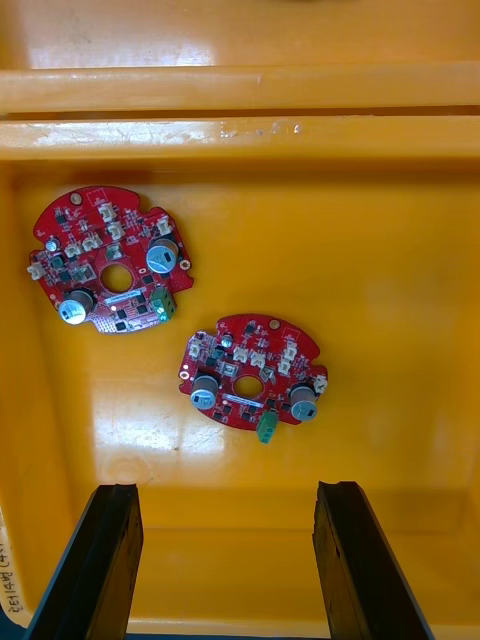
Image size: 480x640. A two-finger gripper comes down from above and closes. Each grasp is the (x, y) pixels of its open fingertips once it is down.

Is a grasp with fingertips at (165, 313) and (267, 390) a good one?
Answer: No

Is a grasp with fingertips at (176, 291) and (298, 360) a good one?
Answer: No

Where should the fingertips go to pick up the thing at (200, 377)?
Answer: [[215, 302], [338, 364]]

